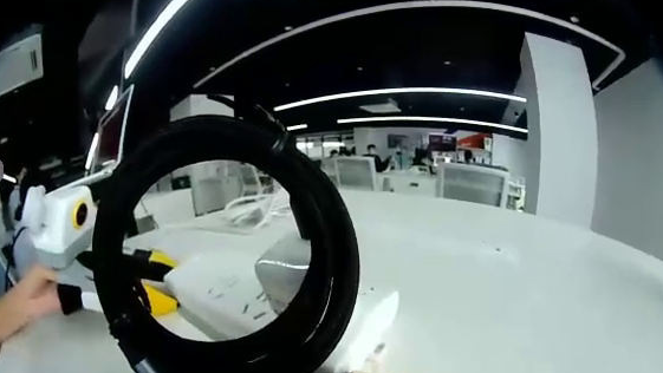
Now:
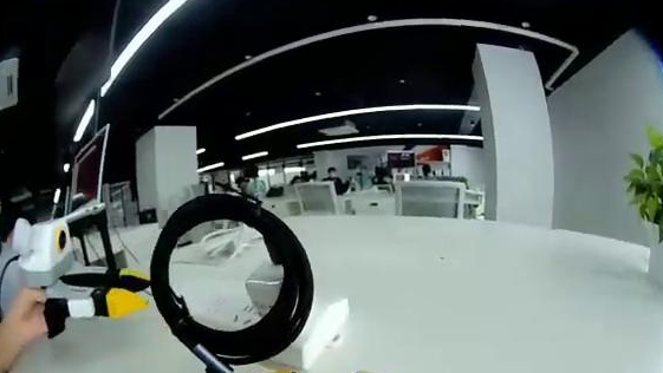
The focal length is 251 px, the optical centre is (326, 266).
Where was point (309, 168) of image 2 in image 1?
[348, 143]
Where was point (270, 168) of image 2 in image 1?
[308, 141]
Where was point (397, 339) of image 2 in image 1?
[454, 355]
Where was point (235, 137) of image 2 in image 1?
[274, 108]
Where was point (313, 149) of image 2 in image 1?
[353, 125]
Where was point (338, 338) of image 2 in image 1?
[382, 348]
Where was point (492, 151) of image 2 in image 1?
[536, 145]
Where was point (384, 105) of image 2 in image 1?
[427, 86]
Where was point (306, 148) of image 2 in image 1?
[346, 123]
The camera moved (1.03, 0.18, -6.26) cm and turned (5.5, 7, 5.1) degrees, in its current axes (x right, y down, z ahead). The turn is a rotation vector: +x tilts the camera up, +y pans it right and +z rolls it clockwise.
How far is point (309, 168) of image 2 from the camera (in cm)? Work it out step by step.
Same point in image 1: (348, 143)
Lens distortion: too large to triangulate
Depth ~ 511.2 cm
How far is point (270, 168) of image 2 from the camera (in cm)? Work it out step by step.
Same point in image 1: (308, 141)
Lens distortion: too large to triangulate
Depth ~ 518.4 cm
